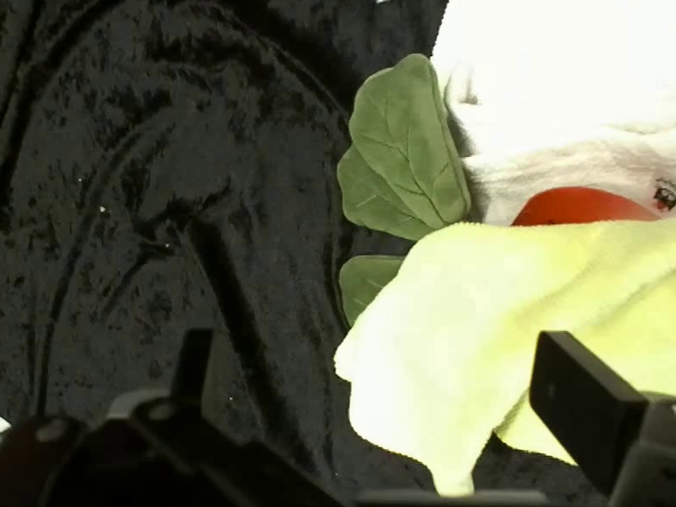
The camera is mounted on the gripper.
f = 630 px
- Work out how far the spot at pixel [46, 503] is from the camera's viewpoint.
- 86 mm
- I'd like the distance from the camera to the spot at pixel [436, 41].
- 346 mm
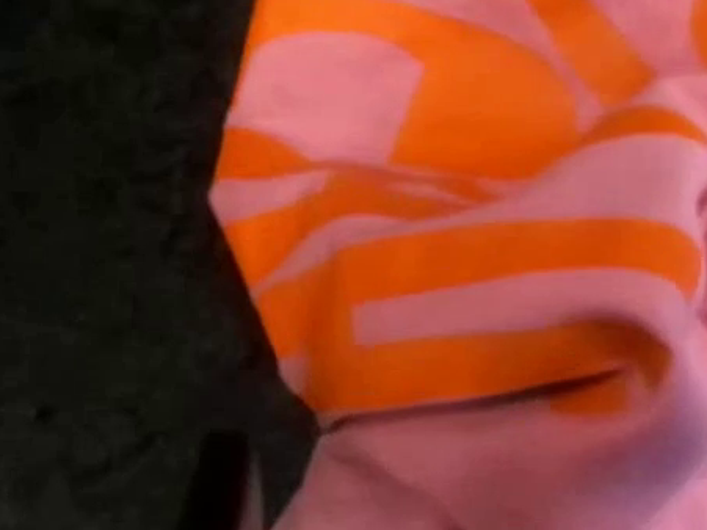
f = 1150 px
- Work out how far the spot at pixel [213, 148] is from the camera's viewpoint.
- 255 mm
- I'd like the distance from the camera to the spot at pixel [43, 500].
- 251 mm
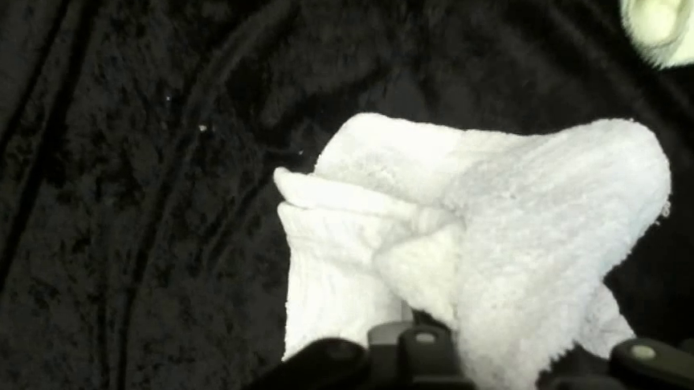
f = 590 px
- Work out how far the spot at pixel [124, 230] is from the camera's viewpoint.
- 396 mm
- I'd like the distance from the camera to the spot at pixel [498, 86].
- 321 mm
